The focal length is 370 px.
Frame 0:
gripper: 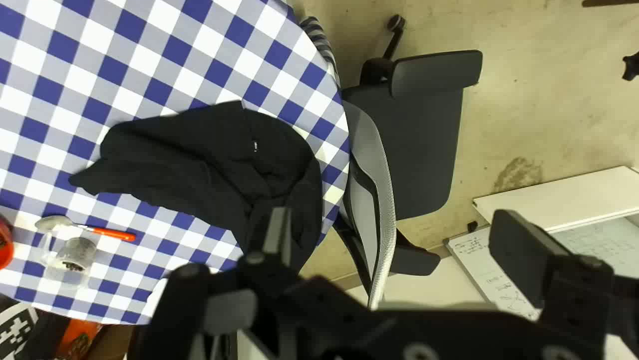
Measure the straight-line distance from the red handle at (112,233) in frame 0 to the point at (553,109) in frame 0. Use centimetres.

Approximately 214 centimetres

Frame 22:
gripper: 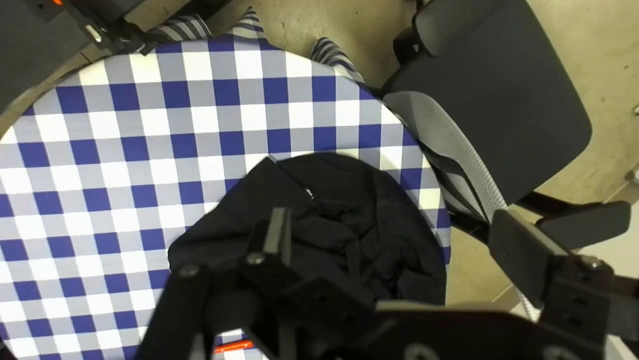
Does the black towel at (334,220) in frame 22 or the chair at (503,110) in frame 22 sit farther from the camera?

The chair

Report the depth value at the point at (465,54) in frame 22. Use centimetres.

Approximately 90 centimetres

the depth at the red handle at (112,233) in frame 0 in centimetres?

Approximately 82 centimetres

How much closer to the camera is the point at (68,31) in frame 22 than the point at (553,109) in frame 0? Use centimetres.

150 centimetres

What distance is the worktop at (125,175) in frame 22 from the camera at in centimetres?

Approximately 64 centimetres

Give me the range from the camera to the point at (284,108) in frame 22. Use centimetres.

Approximately 63 centimetres

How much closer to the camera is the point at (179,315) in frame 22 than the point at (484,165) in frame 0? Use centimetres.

199 centimetres

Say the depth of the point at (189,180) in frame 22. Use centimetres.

Approximately 66 centimetres

